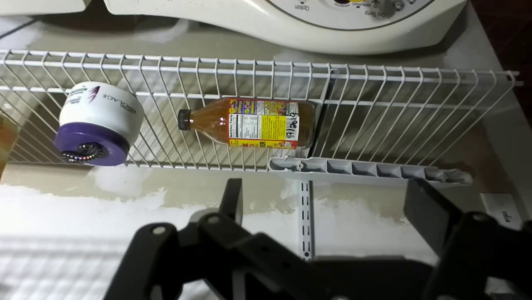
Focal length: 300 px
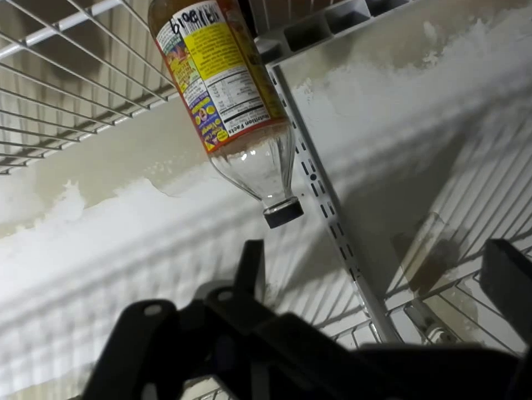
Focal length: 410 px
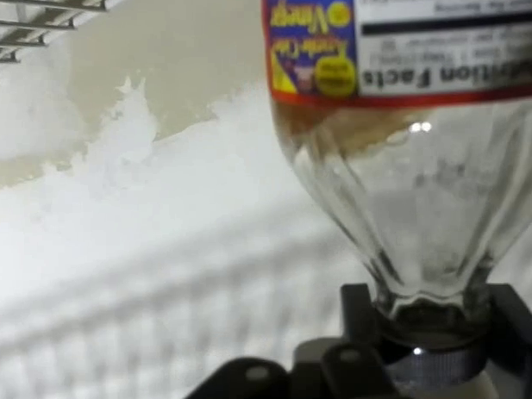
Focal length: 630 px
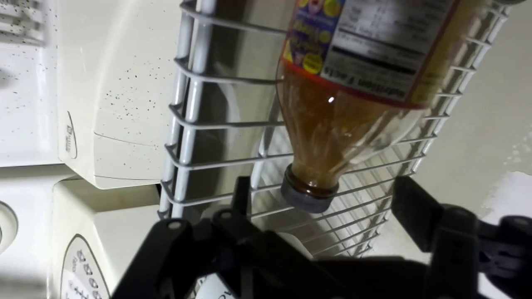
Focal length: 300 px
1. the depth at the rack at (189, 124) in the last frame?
15.4 cm, roughly.
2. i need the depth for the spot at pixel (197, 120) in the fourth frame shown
The spot at pixel (197, 120) in the fourth frame shown sits about 15.6 cm away.
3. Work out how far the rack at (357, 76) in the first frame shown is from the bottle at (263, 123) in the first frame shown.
13.9 cm or so.
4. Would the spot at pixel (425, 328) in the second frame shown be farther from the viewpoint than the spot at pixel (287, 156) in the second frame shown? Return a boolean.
true
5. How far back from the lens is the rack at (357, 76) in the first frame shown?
Looks like 40.8 cm.
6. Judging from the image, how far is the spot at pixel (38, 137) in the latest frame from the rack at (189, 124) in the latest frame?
Estimated: 36.1 cm.
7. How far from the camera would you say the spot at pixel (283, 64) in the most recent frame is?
Depth: 13.8 cm.
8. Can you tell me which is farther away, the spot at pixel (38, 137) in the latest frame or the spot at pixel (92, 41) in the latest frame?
That's the spot at pixel (38, 137) in the latest frame.
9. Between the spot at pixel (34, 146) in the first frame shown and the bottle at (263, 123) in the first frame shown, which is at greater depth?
It's the spot at pixel (34, 146) in the first frame shown.
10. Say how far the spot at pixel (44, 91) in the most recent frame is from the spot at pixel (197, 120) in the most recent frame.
roughly 33.4 cm
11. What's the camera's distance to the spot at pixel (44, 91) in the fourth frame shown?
37.8 cm or so.
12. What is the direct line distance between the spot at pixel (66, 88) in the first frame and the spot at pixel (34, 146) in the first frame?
It comes to 24.6 cm.
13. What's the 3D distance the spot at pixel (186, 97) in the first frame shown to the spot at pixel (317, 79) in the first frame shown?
19.3 cm or so.
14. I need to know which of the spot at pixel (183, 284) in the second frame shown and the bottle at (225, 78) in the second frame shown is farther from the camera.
The spot at pixel (183, 284) in the second frame shown is the farther one.
